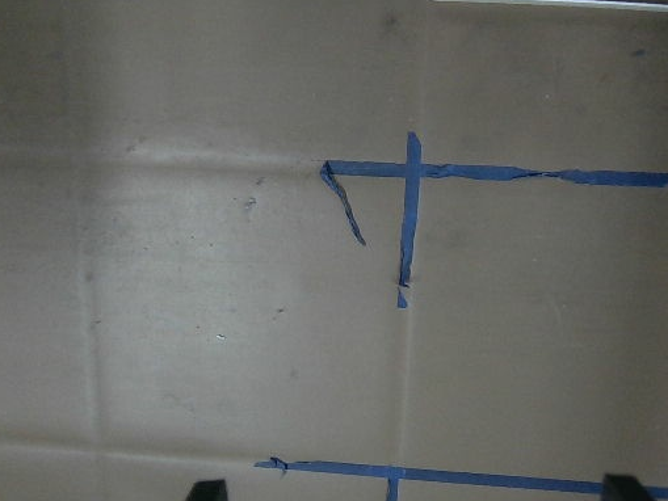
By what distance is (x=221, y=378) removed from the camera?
0.48 m

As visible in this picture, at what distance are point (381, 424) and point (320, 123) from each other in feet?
0.77

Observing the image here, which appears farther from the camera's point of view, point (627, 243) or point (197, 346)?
point (197, 346)

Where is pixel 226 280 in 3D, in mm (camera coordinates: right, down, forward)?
(-81, 23, 467)

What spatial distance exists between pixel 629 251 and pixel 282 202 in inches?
9.86

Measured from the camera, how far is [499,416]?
18.14 inches

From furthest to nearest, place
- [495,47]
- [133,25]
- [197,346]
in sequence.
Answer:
1. [197,346]
2. [133,25]
3. [495,47]

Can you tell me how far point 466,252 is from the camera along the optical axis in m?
0.44

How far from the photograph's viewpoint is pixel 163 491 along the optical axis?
513 millimetres

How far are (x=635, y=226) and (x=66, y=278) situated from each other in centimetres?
42.6

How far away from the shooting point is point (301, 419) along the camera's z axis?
1.584 feet

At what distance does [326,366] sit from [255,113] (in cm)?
19.6

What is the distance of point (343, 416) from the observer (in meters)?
0.48

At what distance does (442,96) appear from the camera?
1.376ft

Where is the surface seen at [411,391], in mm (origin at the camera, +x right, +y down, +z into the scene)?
(60, 109, 466)

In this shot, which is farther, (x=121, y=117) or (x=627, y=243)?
(x=121, y=117)

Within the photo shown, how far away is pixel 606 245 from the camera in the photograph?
0.42m

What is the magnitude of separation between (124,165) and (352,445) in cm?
27.6

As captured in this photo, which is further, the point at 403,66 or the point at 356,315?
the point at 356,315

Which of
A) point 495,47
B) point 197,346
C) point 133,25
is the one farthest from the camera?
point 197,346

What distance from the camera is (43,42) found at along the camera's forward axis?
448 mm

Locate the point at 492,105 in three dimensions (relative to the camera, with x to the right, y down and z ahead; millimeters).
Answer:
(109, -99, 416)

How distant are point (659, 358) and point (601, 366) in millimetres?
42
